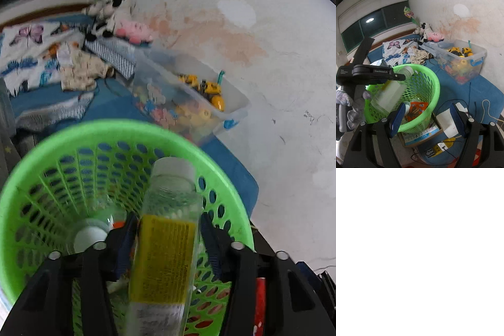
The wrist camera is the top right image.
Prompt: Estimate the camera's range to the orange snack wrapper seen at column 416, row 108. Answer in cm. Answer in a sentence.
Response: I'd estimate 33.5 centimetres.

Prompt: Now find how far the yellow power strip seen at column 436, row 149 is from the blue mat seen at column 485, row 90. Answer in cm. Tell me briefly.
Response: Approximately 51.4 centimetres.

Prompt: Please tell me the depth of the green perforated basket seen at column 426, row 82 as seen from the camera. Answer in cm. Answer in a sentence.
Response: The green perforated basket seen at column 426, row 82 sits about 30.5 centimetres away.

Prompt: How far does the green perforated basket seen at column 426, row 82 sit from the spot at column 474, row 98? Answer in cm. Answer in a sentence.
Response: The distance is about 37.3 centimetres.

Prompt: Estimate how far from the lens the cardboard box seen at column 421, row 135 is. Answer in cm. Answer in a sentence.
Response: I'd estimate 33.0 centimetres.

Prompt: The blue mat seen at column 485, row 90 — depth? Answer in cm. Tell me briefly.
Response: About 44.5 centimetres from the camera.

Prompt: What's the camera depth reading for the yellow power strip seen at column 436, row 149? Answer in cm. Tell me briefly.
Response: 29.1 centimetres, roughly.

Prompt: Looking at this photo, is the spot at column 474, row 98 or the spot at column 418, row 38 farther from where the picture was taken? Answer in a sentence.
Response: The spot at column 418, row 38 is farther.

